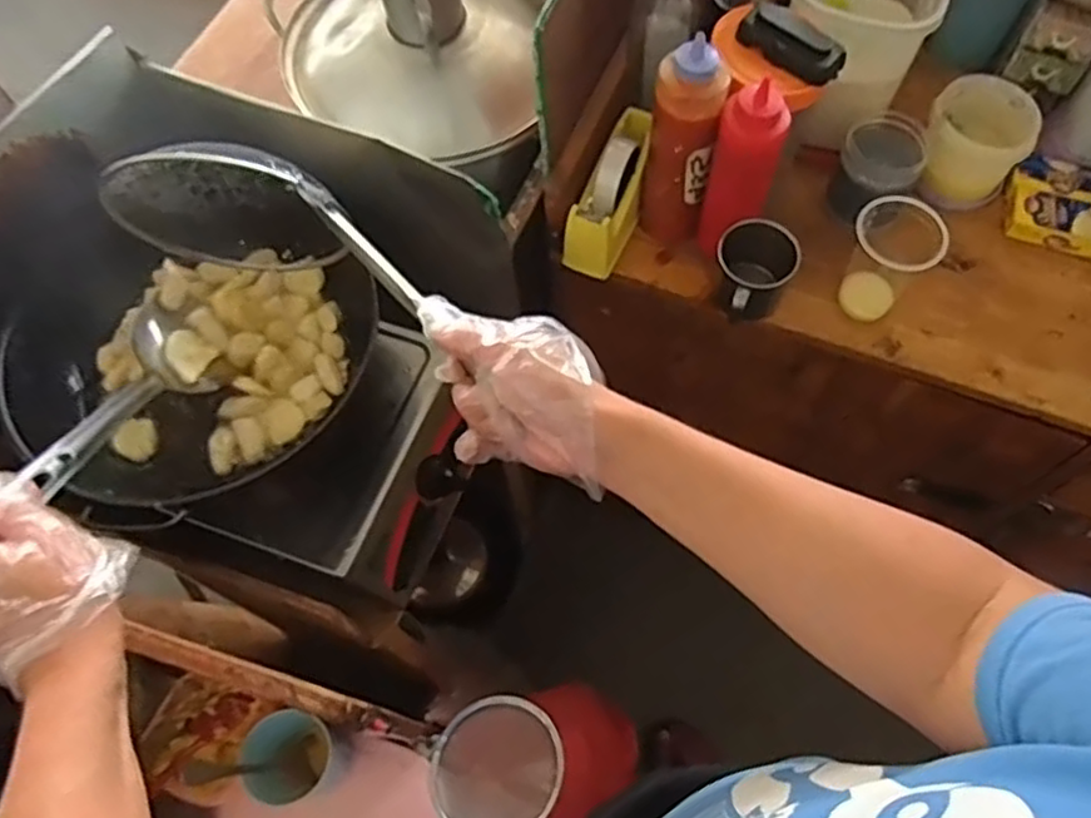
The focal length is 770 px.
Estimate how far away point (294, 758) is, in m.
0.65
